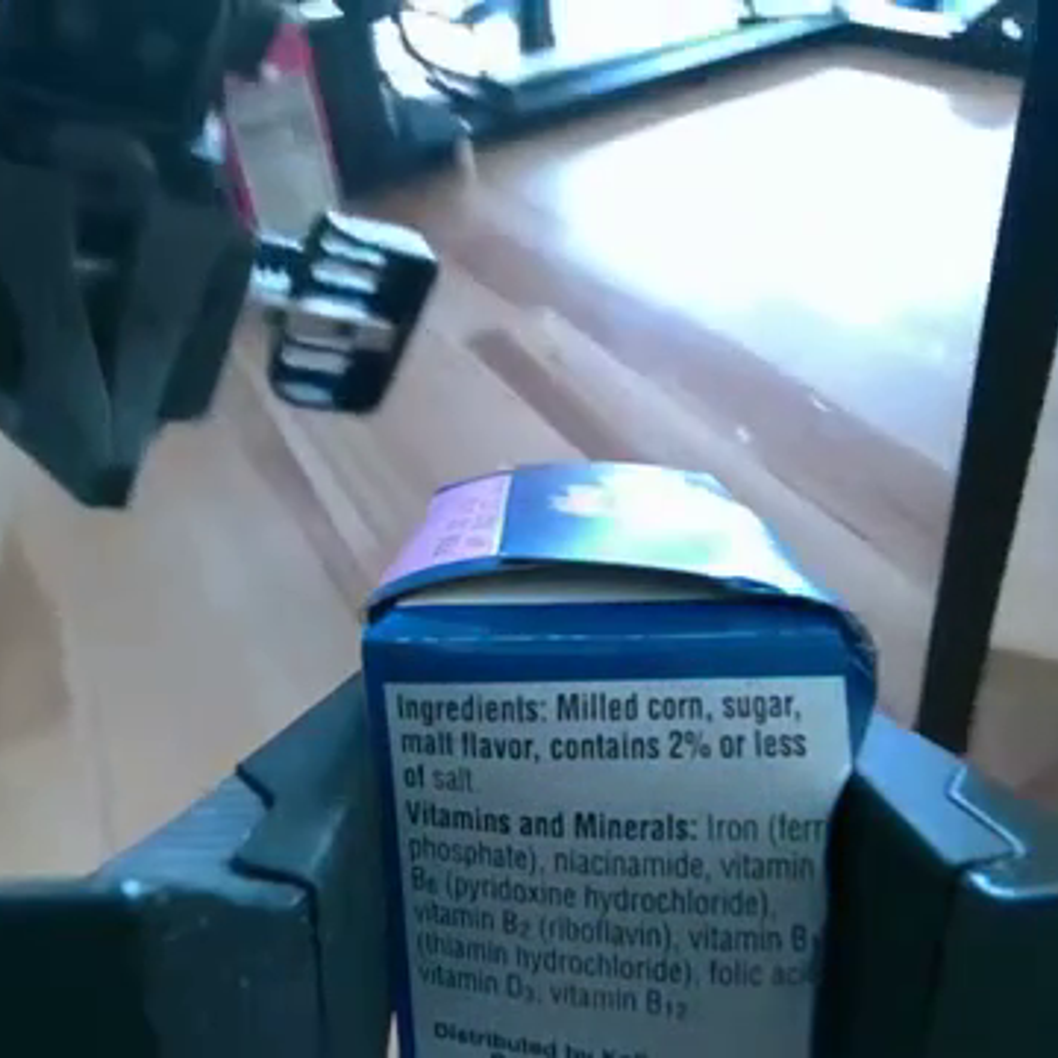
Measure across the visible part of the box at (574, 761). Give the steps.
Actual size ≈ 3.7 cm
Edge pixels: (380, 761), (850, 761)
Apparent size = 850 - 380 = 470 px
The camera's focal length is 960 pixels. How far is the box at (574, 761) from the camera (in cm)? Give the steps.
Distance from the camera = focal length * actual size / apparent size = 960 * 3.7 / 470 = 7.6 cm
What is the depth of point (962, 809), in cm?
6.9
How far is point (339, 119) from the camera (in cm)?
55.6
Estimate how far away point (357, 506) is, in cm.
32.7
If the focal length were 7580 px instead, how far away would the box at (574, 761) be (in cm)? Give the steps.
Distance from the camera = focal length * actual size / apparent size = 7580 * 3.7 / 470 = 59.7 cm
